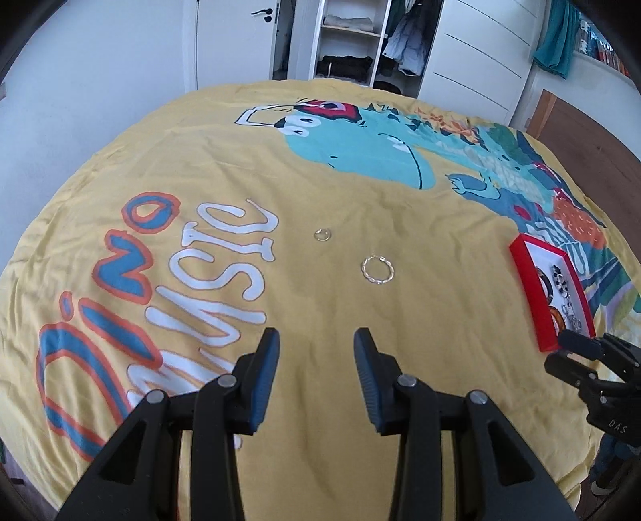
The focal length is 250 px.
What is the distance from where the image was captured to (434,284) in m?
0.283

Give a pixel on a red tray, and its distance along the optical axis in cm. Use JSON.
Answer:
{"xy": [529, 288], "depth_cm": 28.6}

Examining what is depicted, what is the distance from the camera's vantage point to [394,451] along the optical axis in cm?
16.0

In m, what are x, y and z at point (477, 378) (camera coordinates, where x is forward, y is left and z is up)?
(0.211, -0.178, -0.120)

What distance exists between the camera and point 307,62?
1.060 m

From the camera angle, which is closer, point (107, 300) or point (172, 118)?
point (107, 300)

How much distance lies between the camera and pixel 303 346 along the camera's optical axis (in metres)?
0.214

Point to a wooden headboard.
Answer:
(593, 132)

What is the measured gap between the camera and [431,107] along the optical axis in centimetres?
89.7

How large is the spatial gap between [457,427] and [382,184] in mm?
382

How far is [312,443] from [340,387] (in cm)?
5.6

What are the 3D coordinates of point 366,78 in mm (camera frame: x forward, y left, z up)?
(1181, -311, 1206)

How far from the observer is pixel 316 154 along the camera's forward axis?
422 mm

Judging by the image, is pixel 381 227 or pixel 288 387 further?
pixel 381 227

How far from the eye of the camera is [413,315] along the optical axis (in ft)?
0.832

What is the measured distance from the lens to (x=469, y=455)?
0.152ft

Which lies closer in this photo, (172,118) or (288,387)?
(288,387)

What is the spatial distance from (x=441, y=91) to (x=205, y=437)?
67.71 inches

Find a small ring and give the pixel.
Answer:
(322, 234)

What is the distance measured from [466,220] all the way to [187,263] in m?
0.432

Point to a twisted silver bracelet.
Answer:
[376,270]
